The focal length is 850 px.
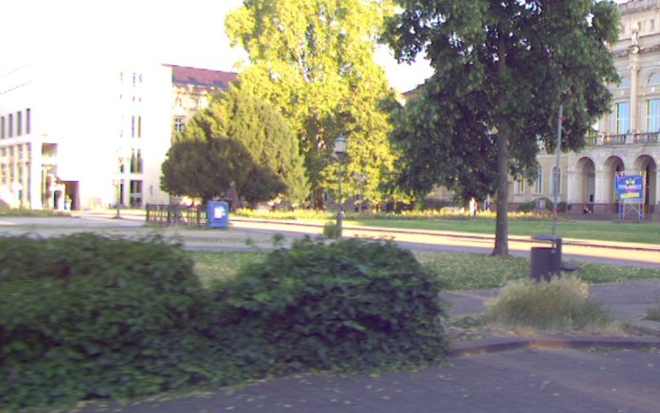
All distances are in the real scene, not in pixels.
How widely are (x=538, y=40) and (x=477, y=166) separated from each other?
317 cm

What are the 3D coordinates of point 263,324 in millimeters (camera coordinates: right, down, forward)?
(-498, 906, 6944)

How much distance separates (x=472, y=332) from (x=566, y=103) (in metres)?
10.6

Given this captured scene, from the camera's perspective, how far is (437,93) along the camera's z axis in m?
17.4

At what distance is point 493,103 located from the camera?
19.0 metres

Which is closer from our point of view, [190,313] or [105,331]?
[105,331]

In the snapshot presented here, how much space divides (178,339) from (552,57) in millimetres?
13739

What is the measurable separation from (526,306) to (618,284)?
4658 mm

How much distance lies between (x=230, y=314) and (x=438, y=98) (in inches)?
428

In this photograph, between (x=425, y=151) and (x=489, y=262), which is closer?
(x=489, y=262)

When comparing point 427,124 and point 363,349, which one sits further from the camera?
point 427,124

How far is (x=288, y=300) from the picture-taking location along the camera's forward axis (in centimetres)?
700

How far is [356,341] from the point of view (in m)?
7.25

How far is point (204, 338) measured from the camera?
680 cm

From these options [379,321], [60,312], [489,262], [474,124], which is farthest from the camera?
[474,124]

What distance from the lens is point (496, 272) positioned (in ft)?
45.6

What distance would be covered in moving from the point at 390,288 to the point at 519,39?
10.9 meters

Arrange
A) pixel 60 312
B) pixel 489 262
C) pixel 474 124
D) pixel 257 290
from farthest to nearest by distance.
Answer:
pixel 474 124
pixel 489 262
pixel 257 290
pixel 60 312

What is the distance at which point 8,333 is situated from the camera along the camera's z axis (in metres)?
6.15

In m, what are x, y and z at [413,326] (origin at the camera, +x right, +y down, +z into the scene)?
(0.75, 1.02, 7.50)

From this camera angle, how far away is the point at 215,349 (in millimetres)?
6806

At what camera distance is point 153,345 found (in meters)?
6.46

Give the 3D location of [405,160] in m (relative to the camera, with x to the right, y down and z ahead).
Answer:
(1.60, -0.90, 17.56)
